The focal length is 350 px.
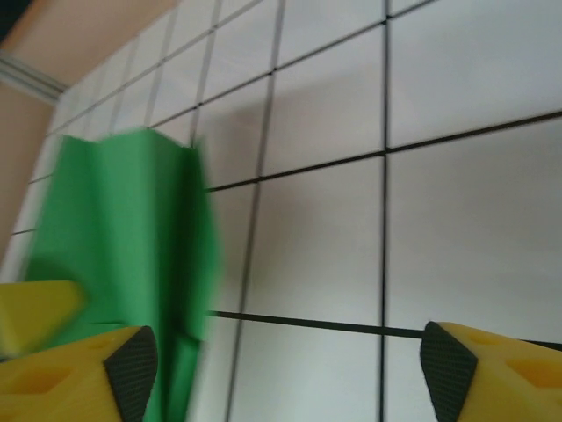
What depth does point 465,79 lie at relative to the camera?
0.611ft

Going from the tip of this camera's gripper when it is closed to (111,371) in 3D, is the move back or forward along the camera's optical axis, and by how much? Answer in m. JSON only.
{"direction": "back", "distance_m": 0.021}

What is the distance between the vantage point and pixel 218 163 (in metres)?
0.302

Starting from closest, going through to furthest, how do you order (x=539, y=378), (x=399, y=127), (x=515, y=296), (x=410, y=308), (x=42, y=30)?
1. (x=539, y=378)
2. (x=515, y=296)
3. (x=410, y=308)
4. (x=399, y=127)
5. (x=42, y=30)

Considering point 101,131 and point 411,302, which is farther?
point 101,131

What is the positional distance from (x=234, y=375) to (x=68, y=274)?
0.384 ft

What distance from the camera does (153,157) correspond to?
0.154 m

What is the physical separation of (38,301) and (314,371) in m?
0.144

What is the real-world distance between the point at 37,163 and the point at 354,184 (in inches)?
27.67

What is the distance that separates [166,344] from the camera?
15.5 cm

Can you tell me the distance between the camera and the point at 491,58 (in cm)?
18.1

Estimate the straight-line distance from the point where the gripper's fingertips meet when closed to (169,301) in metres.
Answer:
0.086

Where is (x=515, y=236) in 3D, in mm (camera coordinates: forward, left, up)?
(151, -103, -9)

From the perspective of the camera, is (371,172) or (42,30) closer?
(371,172)

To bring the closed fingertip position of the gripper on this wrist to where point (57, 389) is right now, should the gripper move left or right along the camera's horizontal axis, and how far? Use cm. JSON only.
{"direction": "left", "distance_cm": 4.3}

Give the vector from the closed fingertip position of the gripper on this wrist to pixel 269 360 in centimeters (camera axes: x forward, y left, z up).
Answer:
(11.7, 0.9, -5.4)

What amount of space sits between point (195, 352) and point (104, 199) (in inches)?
3.60

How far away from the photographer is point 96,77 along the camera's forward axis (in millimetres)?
602

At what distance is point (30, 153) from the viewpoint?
0.699m

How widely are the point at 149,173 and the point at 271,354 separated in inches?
5.08

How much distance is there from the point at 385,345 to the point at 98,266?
0.153 m

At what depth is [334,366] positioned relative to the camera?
0.185 metres

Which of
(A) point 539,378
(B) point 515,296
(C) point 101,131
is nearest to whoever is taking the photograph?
(A) point 539,378

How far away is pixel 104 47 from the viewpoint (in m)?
0.611

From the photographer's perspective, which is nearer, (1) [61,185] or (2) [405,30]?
(1) [61,185]

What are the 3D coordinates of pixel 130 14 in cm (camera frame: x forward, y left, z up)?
(53.8, 23.5, 31.3)

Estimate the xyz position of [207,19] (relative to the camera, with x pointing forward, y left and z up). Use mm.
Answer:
(398, 85, 225)
